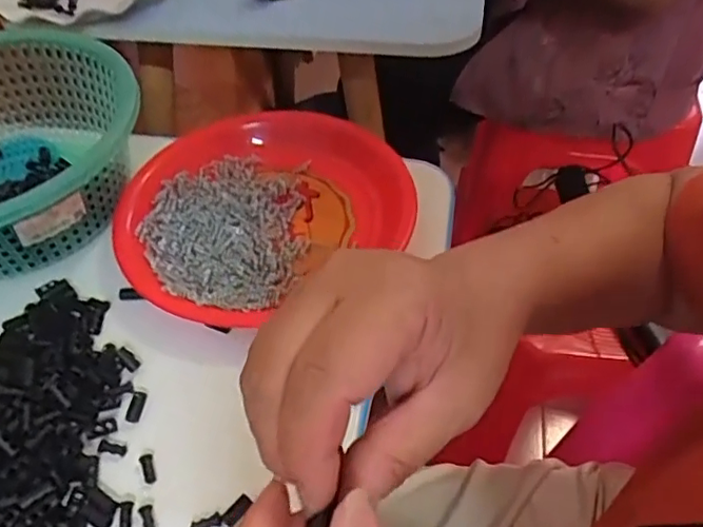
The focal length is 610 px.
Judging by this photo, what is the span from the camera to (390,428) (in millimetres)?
193

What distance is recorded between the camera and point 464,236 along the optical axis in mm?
1504

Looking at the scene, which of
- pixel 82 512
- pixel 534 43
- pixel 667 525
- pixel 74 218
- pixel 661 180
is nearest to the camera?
pixel 667 525

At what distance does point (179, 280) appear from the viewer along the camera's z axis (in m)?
0.43

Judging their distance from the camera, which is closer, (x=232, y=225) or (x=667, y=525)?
(x=667, y=525)

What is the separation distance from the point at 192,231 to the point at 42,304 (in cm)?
11.8

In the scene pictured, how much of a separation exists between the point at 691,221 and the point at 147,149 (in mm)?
440

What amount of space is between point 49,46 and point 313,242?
301mm

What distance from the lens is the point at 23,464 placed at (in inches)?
13.78

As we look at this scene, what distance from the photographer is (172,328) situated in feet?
1.41

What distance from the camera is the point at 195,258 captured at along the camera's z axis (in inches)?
17.67

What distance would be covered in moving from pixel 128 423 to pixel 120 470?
3.0cm

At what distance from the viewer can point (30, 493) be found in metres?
0.34

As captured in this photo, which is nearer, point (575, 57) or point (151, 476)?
point (151, 476)

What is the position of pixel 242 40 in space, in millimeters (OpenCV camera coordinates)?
(-111, -227, 615)

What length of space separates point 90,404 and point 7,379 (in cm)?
6.0

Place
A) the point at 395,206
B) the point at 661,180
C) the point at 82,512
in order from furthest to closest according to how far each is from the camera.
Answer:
the point at 395,206, the point at 661,180, the point at 82,512

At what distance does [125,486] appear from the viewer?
13.95 inches

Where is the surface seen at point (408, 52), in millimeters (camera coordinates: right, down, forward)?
(52, -193, 550)

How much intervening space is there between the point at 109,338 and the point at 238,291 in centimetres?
9.7

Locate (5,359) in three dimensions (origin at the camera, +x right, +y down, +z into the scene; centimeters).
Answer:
(-22.7, 6.3, 40.0)

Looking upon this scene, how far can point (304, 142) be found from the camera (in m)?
0.54

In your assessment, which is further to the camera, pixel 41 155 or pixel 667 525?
pixel 41 155
